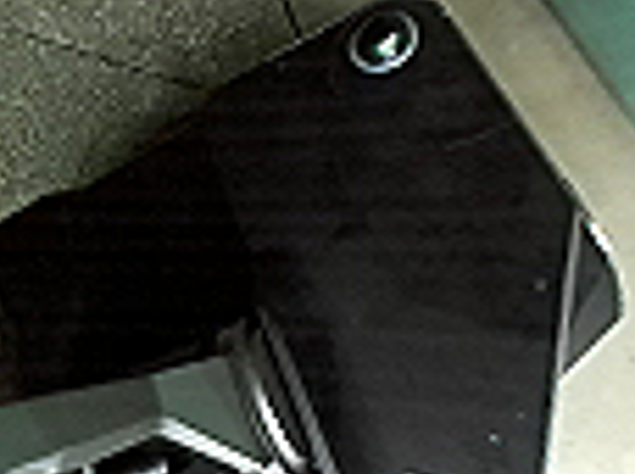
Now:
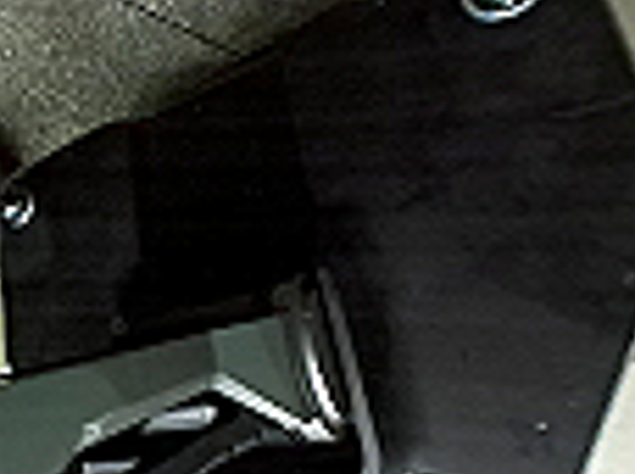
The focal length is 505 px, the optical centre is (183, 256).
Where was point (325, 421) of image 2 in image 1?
[286, 465]
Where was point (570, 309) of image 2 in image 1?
[496, 319]
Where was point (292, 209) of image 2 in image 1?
[229, 259]
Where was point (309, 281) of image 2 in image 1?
[251, 323]
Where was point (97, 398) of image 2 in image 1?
[29, 443]
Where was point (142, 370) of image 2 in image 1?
[78, 413]
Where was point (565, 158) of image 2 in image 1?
[463, 183]
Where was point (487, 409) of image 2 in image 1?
[441, 430]
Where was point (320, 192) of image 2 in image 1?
[253, 240]
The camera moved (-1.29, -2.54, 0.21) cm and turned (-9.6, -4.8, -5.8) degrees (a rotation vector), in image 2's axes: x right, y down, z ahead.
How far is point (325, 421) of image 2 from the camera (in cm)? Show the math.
Match in image 1: (286, 465)
Lens distortion: small
Corrected for the turn = (286, 465) rotated by (9.6, 4.8, 5.8) degrees = (307, 385)
Shift in y = 385 - 421 = -36 px
Pixels from centre = 385 - 256 = 129 px
Depth = (focal length * move down - pixels from centre * move ahead) / shift = (505 * (-2.54) - 129 * 0.21) / (-36) = (-1282.7 - 27.09) / (-36) = -1309.79 / (-36) = 36.4 cm
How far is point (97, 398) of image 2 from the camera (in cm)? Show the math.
Match in image 1: (29, 443)
Lens distortion: small
Corrected for the turn = (29, 443) rotated by (9.6, 4.8, 5.8) degrees = (67, 336)
Shift in y = 336 - 398 = -62 px
Pixels from centre = 336 - 256 = 80 px
Depth = (focal length * move down - pixels from centre * move ahead) / shift = (505 * (-2.54) - 80 * 0.21) / (-62) = (-1282.7 - 16.8) / (-62) = -1299.5 / (-62) = 21.0 cm
